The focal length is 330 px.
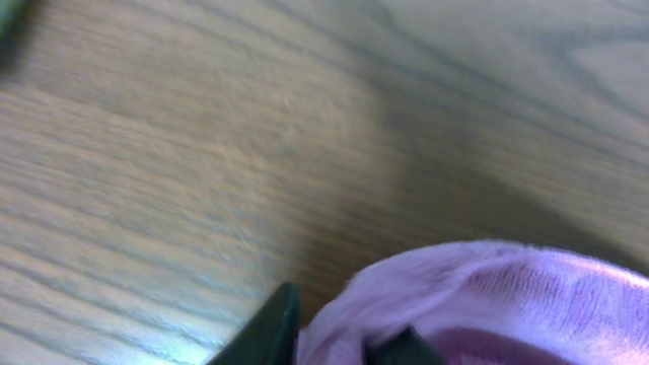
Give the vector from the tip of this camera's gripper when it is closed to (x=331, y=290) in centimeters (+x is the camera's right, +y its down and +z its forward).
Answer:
(0.2, 1.2, 4.4)

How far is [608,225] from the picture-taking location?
15.7 centimetres

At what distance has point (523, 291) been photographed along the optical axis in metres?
0.130

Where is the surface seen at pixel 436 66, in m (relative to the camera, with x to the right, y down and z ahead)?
(0.057, -0.061, 0.172)

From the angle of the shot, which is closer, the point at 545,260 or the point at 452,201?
the point at 545,260

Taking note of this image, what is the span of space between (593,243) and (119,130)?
227 mm

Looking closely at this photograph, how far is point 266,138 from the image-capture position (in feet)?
0.505

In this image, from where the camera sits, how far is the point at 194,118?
15.4cm

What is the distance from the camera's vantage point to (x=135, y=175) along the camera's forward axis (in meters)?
0.145

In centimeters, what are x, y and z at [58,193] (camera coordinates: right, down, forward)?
(-11.6, 0.4, 14.1)

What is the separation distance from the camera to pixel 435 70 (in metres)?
0.171

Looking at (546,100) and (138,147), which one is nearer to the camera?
(138,147)

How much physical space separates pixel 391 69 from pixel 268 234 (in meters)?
0.103

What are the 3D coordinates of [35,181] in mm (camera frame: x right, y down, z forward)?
(-126, 0, 141)

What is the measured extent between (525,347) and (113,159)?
194 mm

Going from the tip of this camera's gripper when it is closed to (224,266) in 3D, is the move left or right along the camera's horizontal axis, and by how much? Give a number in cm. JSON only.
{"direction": "left", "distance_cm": 4.2}

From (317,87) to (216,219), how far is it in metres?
0.079

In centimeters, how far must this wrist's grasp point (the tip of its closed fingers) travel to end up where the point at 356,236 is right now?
5.3

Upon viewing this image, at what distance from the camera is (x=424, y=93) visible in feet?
0.547

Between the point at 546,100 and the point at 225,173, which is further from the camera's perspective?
the point at 546,100

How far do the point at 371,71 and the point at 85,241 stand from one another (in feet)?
0.497

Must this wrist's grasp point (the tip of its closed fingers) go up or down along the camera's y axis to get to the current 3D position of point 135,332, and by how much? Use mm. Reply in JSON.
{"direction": "down", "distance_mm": 25}

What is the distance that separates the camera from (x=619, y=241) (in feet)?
0.509

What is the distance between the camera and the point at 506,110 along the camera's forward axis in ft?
0.552

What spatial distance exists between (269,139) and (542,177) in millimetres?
134
